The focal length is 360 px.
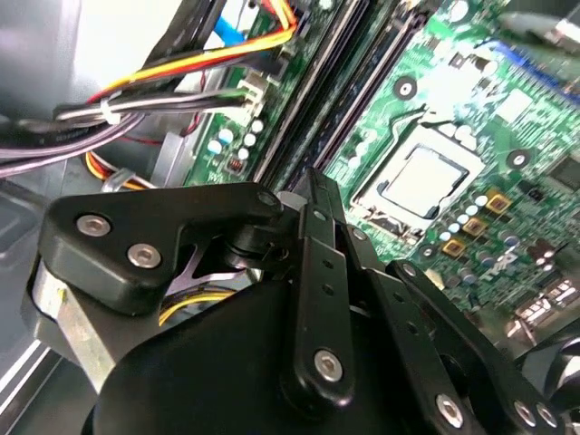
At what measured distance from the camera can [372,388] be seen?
0.07 meters

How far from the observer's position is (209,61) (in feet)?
0.44

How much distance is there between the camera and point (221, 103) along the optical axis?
0.15m

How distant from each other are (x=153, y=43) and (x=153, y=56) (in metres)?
0.07

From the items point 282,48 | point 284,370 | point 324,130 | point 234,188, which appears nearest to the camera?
point 284,370

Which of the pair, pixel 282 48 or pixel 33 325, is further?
pixel 282 48

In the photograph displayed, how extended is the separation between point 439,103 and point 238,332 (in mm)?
161

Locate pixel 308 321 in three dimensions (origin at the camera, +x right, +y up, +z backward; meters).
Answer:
(0.004, -0.021, -0.072)

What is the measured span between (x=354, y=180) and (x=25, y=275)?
0.17m

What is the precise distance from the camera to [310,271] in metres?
0.09

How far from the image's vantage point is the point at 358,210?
8.56 inches

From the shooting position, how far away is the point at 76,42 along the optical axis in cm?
20.0

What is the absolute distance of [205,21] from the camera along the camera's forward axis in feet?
0.42

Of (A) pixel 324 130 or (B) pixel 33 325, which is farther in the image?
(A) pixel 324 130

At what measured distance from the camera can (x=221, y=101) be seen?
154 millimetres

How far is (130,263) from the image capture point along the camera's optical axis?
0.07 m

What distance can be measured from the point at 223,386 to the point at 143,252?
0.106 ft

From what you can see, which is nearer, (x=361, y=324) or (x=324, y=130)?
(x=361, y=324)

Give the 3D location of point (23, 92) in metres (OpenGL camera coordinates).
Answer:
(-0.163, 0.075, -0.218)

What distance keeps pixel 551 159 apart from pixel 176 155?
211 mm

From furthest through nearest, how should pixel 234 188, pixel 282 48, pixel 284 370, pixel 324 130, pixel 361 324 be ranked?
pixel 324 130, pixel 282 48, pixel 234 188, pixel 361 324, pixel 284 370

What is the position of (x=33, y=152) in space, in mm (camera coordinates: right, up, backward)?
(-98, 24, -137)

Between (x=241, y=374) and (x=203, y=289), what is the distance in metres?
0.17
